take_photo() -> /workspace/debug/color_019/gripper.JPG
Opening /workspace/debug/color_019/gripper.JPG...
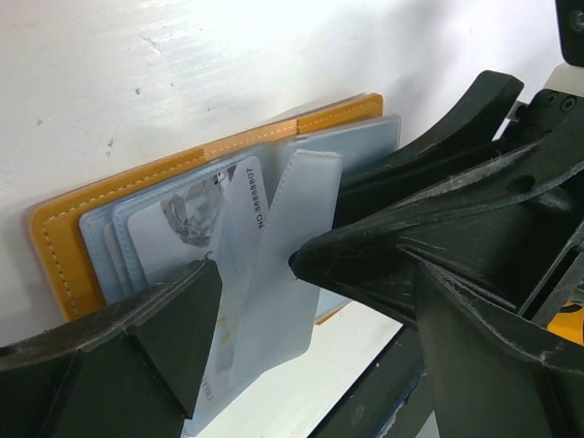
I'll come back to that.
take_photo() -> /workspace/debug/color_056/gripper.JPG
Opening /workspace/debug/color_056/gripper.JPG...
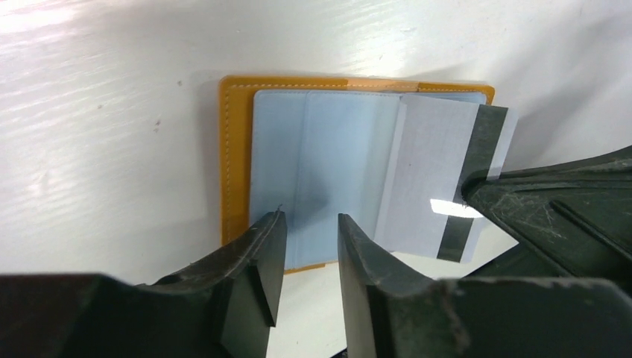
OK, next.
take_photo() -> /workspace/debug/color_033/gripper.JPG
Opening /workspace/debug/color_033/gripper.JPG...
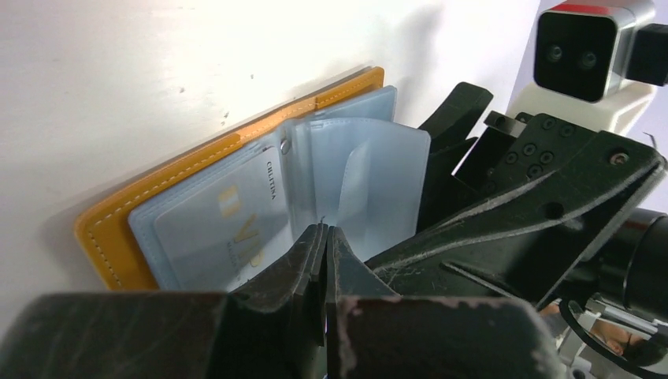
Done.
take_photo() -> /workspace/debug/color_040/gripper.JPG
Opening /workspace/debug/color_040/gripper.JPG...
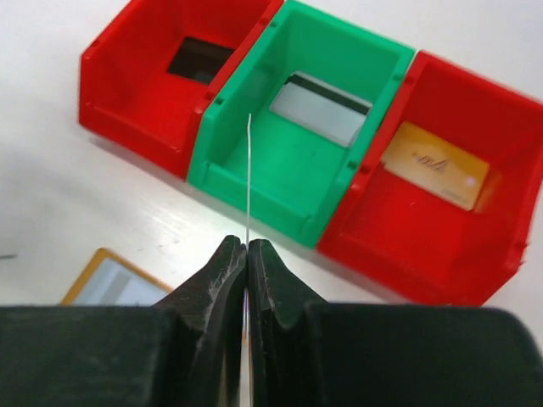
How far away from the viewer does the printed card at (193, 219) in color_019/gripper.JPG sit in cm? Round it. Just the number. 15
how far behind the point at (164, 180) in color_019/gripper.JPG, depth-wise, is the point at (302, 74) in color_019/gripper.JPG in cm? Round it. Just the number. 4
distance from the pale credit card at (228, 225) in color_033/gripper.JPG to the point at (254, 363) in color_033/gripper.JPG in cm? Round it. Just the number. 9
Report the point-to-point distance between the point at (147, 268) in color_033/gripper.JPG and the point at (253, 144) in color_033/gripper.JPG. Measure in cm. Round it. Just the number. 6
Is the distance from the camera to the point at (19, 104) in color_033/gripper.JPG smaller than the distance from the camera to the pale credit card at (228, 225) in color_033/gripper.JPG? yes
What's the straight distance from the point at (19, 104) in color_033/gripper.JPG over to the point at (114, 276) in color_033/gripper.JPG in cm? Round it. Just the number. 5
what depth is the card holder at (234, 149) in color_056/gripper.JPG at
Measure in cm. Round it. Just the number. 14
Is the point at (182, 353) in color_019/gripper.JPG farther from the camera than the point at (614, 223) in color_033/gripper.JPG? no
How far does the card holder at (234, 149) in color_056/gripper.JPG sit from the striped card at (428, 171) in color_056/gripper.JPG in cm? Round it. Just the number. 10
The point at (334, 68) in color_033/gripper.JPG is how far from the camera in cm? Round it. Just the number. 16
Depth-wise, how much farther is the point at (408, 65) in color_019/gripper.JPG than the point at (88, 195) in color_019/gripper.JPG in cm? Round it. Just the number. 11
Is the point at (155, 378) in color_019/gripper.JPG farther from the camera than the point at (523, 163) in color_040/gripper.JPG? no
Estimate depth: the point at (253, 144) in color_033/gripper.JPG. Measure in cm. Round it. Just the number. 13
